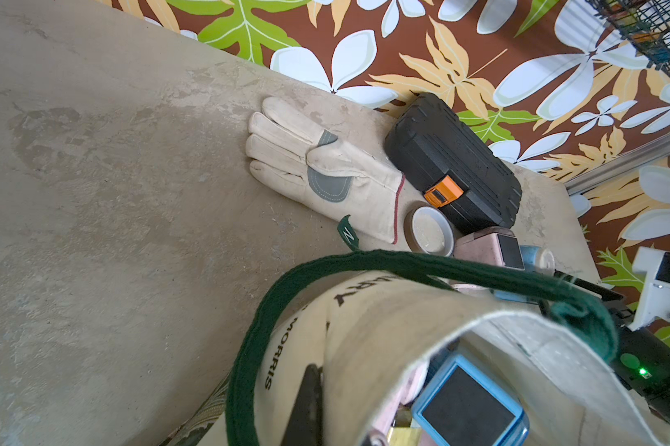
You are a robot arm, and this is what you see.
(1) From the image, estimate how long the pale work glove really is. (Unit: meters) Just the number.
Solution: 0.245
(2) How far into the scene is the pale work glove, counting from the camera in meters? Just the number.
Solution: 0.383
